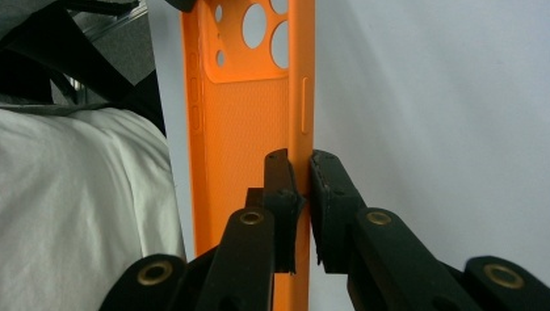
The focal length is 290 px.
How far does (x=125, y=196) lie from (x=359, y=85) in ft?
0.831

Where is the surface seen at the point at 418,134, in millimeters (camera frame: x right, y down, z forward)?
(98, -14, 194)

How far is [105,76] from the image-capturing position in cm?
53.1

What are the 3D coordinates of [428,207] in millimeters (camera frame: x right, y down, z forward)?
(99, 34, 182)

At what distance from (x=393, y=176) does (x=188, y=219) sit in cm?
16.5

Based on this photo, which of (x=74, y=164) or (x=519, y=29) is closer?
(x=519, y=29)

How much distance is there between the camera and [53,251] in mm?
239

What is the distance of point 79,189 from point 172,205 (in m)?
0.088

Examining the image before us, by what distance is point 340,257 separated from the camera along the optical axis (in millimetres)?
75

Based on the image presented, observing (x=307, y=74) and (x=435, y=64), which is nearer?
(x=307, y=74)

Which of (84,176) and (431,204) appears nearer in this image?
(431,204)

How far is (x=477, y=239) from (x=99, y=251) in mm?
301

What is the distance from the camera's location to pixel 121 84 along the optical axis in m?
0.562

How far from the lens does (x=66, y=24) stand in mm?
442

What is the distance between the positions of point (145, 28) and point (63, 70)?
1168mm

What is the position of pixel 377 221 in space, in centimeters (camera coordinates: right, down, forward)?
(2.4, 1.6, 6.8)

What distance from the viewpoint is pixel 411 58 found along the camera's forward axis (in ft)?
0.679

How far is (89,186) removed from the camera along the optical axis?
0.280 metres

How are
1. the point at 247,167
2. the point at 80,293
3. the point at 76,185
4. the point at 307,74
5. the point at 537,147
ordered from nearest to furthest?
the point at 307,74, the point at 247,167, the point at 537,147, the point at 80,293, the point at 76,185

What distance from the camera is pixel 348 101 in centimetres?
21.5

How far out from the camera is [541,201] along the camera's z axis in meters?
0.164

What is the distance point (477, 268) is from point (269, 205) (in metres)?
0.045

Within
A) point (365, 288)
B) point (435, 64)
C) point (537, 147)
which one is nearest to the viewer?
point (365, 288)
